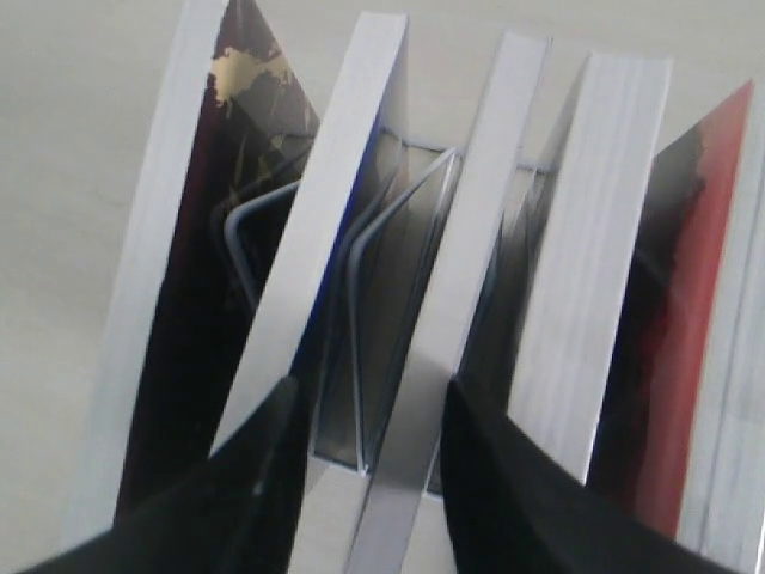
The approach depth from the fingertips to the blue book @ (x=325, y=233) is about 0.030 m.
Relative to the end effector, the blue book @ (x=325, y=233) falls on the left.
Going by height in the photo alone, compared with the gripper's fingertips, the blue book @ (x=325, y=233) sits higher.
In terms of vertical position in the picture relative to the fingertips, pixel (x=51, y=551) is further down.
